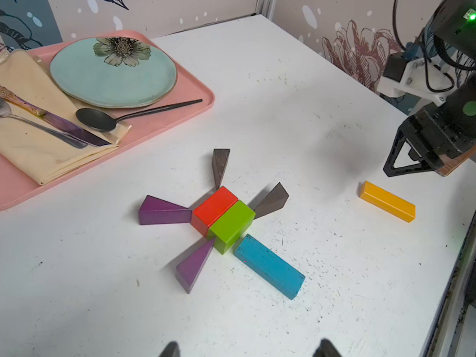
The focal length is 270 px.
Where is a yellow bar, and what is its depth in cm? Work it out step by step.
Location: (373, 194)
Endpoints: (362, 188), (415, 215)
Apparent size = √((415 − 362)² + (215 − 188)²) = 59 px
Real size ≈ 9.3 cm
Distance = focal length × real size ÷ apparent size = 270 × 9.3 ÷ 59 = 42.6 cm
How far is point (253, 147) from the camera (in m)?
0.472
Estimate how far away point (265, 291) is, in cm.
33.4
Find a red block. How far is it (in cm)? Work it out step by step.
Location: (221, 200)
Endpoints: (195, 228), (228, 190)
Apparent size = √((228 − 195)² + (228 − 190)²) = 50 px
Real size ≈ 6.3 cm
Distance = focal length × real size ÷ apparent size = 270 × 6.3 ÷ 50 = 34.0 cm
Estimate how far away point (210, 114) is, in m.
0.495
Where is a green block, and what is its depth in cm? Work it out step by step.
Location: (234, 222)
Endpoints: (214, 242), (249, 208)
Apparent size = √((249 − 214)² + (242 − 208)²) = 49 px
Real size ≈ 6.3 cm
Distance = focal length × real size ÷ apparent size = 270 × 6.3 ÷ 49 = 34.7 cm
